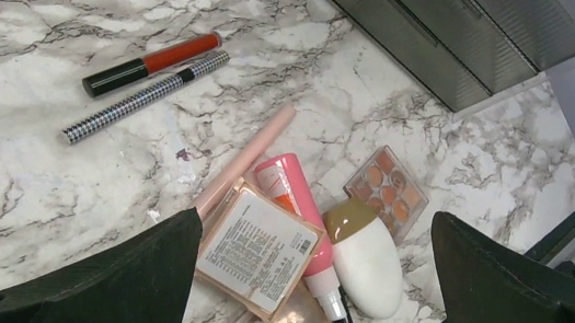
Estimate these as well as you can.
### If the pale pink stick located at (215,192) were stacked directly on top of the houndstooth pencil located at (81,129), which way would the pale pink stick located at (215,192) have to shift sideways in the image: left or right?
left

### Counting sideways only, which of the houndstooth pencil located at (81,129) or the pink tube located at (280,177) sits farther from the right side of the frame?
the houndstooth pencil

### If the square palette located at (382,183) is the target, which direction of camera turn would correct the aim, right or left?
right

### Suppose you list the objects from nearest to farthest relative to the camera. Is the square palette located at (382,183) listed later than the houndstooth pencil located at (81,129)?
yes

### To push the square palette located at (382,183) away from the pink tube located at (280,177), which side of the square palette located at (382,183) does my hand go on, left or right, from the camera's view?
left

